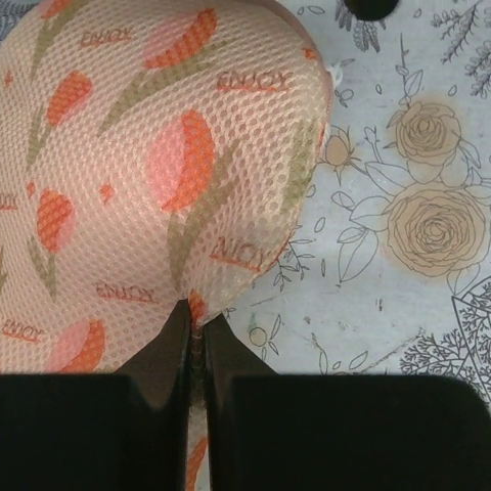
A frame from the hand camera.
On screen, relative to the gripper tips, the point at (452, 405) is lower.
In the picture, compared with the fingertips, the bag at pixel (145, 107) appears higher.
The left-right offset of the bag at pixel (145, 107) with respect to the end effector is 0.7 in left.
